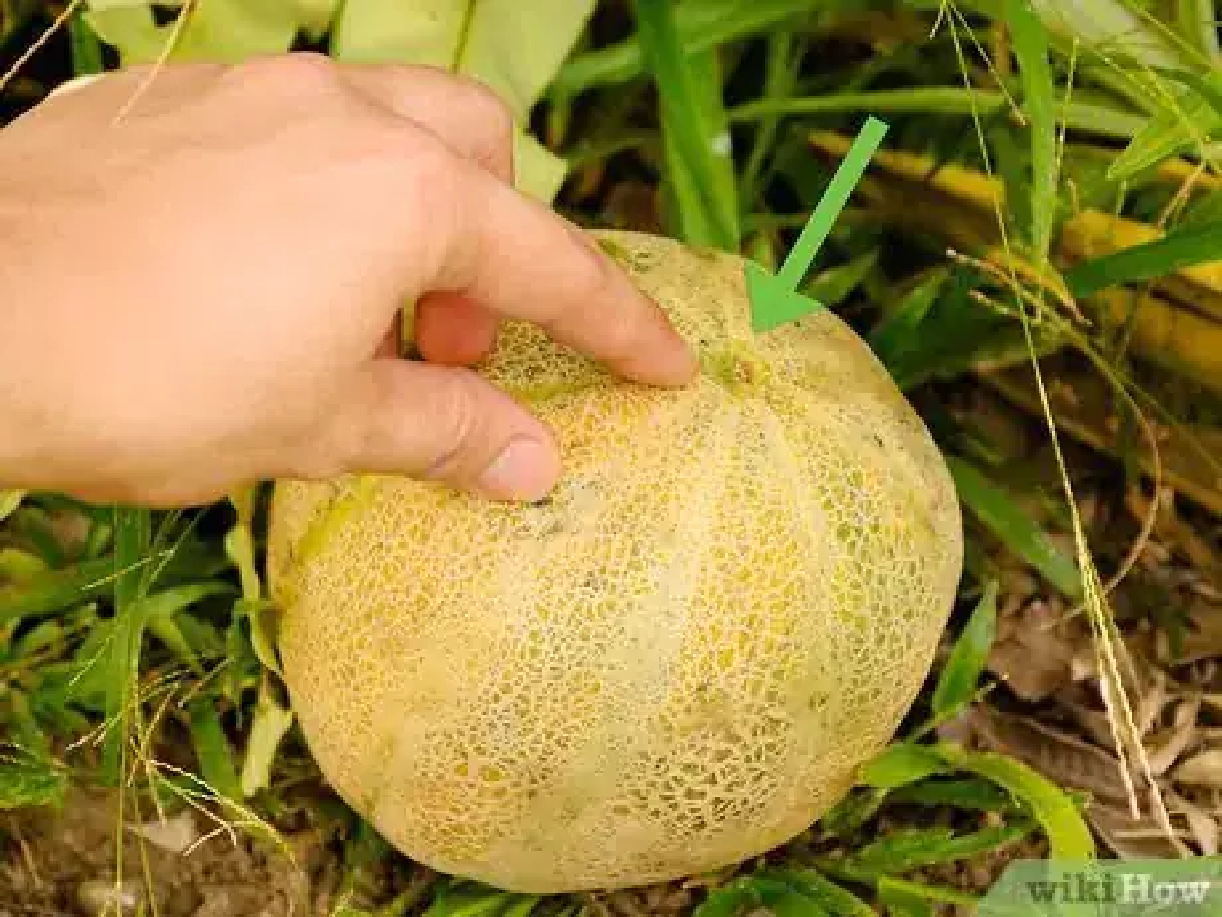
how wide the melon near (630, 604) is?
Somewhere near 160 millimeters.

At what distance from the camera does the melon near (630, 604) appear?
Depth: 633 millimeters.

